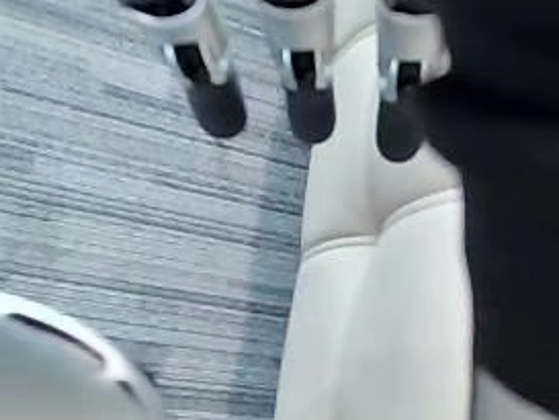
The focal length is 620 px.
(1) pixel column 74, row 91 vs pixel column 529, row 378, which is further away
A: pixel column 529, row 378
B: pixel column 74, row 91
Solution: B: pixel column 74, row 91
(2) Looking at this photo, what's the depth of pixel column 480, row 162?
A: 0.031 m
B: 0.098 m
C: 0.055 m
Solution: C: 0.055 m
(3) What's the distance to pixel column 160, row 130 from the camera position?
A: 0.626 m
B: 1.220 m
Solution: A: 0.626 m
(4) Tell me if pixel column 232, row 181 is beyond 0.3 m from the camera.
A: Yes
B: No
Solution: A: Yes
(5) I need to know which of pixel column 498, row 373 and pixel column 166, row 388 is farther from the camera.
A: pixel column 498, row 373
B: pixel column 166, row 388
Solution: B: pixel column 166, row 388
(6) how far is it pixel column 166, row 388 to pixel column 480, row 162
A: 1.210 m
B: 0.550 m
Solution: B: 0.550 m
